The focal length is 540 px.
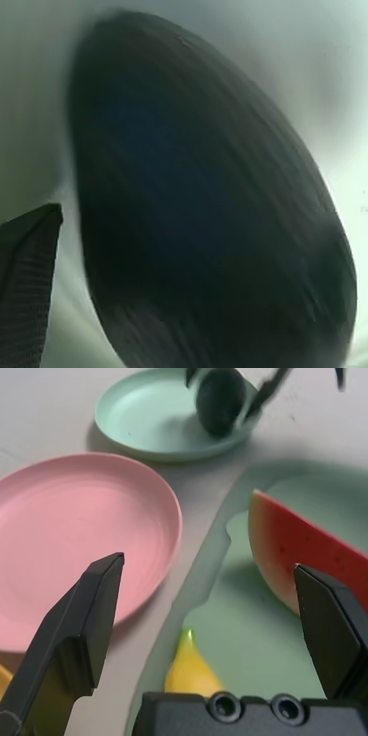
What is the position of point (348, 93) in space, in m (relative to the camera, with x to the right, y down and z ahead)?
(0.043, -0.024, 0.142)

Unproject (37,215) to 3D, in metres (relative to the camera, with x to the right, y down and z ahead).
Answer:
(-0.031, 0.007, 0.112)

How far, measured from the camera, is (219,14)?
127mm

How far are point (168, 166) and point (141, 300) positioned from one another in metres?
0.024

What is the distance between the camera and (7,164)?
117mm

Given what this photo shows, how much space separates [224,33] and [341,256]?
2.37 inches

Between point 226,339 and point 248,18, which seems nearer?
point 226,339

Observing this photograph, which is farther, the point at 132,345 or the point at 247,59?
the point at 247,59

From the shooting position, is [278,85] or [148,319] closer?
[148,319]

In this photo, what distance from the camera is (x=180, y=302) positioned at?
0.092 metres

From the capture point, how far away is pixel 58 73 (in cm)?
12.0

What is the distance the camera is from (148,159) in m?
0.096

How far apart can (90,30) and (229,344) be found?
7.3 cm

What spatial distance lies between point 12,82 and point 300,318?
7.6 centimetres

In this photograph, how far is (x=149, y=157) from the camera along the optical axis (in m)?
0.096

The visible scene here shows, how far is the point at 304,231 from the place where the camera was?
0.095 m

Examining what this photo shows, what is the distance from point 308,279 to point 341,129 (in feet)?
0.206

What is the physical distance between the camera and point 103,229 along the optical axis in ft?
0.329

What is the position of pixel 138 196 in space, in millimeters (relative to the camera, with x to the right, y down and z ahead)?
(-8, 2, 95)

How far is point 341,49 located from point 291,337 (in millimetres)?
79

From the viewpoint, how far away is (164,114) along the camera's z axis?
0.097m
